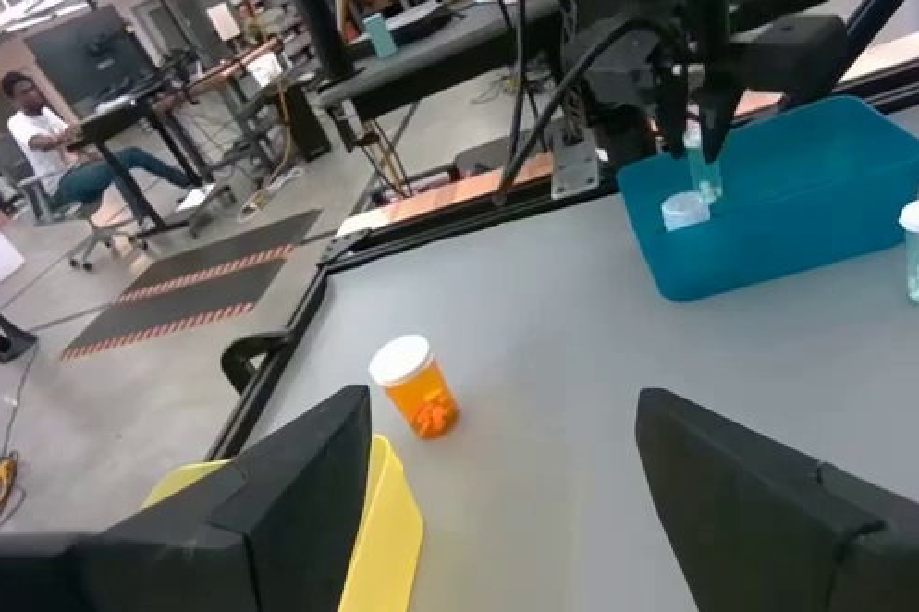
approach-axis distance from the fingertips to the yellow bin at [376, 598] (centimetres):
15.1
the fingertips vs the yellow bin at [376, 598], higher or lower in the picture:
higher
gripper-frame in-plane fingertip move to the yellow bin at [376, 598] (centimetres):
5.2 to the left; 20.1 down
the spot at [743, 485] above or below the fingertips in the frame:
below
